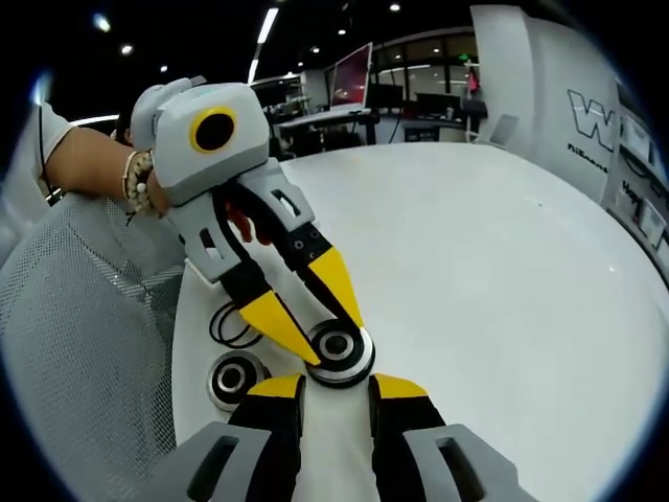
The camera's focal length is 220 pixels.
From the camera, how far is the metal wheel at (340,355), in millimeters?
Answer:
approx. 115 millimeters
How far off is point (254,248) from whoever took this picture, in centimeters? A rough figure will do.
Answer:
approx. 23 centimeters
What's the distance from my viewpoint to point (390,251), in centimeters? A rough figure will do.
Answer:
approx. 21 centimeters
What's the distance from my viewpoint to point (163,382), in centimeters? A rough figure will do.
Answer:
approx. 13 centimeters
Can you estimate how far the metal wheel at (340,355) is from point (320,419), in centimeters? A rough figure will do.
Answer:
approx. 4 centimeters
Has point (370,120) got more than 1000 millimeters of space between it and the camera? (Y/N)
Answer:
N
